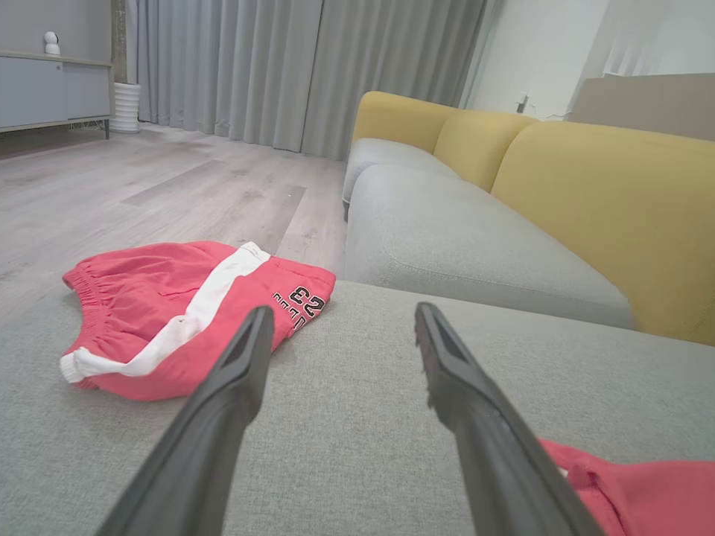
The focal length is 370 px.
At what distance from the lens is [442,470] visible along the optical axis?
24.0 centimetres

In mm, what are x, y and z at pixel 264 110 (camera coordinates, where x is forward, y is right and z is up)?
(3588, -920, 1550)

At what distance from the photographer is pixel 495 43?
296.8 cm

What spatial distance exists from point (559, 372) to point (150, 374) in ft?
1.21

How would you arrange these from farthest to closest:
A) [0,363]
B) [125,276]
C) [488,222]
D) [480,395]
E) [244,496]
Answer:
[488,222]
[125,276]
[0,363]
[244,496]
[480,395]

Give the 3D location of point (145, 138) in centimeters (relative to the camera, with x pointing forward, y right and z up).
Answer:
(287.1, -170.9, 105.2)

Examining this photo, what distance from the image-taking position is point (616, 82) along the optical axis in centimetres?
150.4

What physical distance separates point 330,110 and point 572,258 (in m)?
3.24

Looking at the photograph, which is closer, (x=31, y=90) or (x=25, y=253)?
(x=25, y=253)

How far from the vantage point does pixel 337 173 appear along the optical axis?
313.1 cm

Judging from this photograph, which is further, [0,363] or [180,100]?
[180,100]

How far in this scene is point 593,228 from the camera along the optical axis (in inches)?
39.16

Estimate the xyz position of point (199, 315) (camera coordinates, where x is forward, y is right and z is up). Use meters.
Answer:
(0.323, -0.143, -0.043)

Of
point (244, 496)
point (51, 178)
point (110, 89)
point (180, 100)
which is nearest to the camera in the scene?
point (244, 496)

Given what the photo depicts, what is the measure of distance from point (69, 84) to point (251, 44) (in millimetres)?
1761

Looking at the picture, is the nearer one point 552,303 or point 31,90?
point 552,303

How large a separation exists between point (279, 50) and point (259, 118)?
0.63 metres

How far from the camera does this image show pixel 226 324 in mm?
321

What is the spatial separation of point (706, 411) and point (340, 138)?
12.196 ft

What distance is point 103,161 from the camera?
2059 mm

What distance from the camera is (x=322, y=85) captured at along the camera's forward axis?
3538 mm

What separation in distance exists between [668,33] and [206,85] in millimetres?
3467

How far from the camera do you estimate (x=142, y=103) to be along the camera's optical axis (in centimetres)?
351.8
